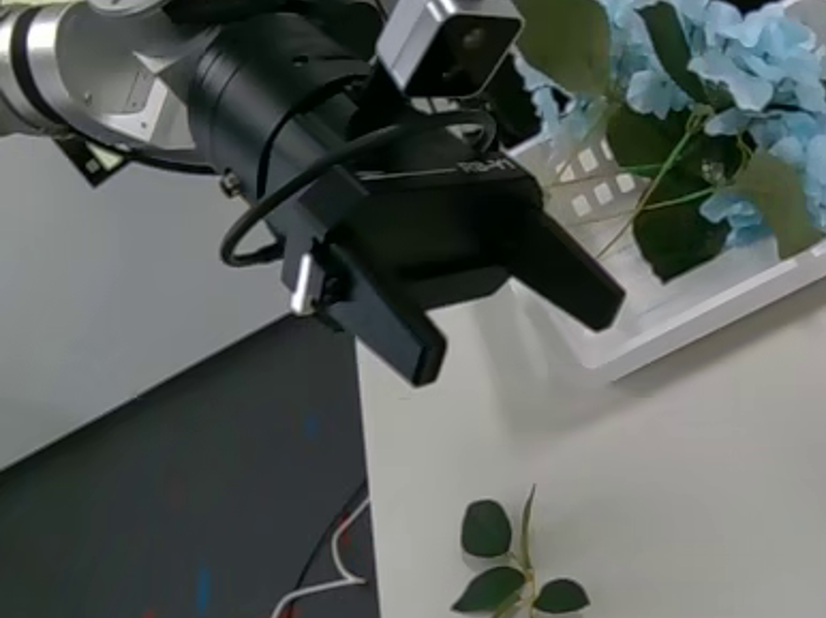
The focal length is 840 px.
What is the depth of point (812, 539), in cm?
52.3
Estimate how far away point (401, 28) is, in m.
0.313
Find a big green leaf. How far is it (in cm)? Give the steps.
Location: (779, 191)
Edges: (752, 161), (810, 245)
Apparent size = √((810 − 752)² + (245 − 161)²) = 102 px
True size ≈ 8.2 cm
Depth = focal length × true size ÷ apparent size = 840 × 8.2 ÷ 102 = 67.5 cm
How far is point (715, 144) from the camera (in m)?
0.708
